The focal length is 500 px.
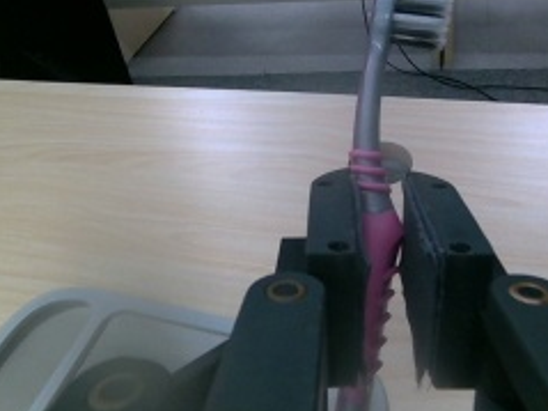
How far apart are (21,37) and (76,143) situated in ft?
2.963

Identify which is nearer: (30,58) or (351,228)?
(351,228)

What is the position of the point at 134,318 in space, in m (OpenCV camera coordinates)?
(-0.053, 0.043, 0.202)

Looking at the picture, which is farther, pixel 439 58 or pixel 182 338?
pixel 439 58

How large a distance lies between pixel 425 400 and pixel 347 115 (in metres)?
0.247

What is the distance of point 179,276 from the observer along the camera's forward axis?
350 millimetres

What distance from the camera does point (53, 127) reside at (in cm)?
51.0

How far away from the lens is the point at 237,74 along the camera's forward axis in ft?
5.603

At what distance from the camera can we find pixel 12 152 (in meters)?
0.497

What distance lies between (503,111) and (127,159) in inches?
12.69

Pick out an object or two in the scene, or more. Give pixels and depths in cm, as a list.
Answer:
- holder (21,357): 20.8 cm
- toothbrush (368,113): 9.4 cm

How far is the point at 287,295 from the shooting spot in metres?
0.073

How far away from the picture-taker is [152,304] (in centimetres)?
19.6

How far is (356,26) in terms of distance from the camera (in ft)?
5.696

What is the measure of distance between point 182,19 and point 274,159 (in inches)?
72.67

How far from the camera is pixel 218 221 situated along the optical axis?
0.376 metres

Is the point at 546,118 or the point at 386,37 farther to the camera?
the point at 546,118

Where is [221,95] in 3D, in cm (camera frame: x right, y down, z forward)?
(-5.0, -10.7, 48.8)
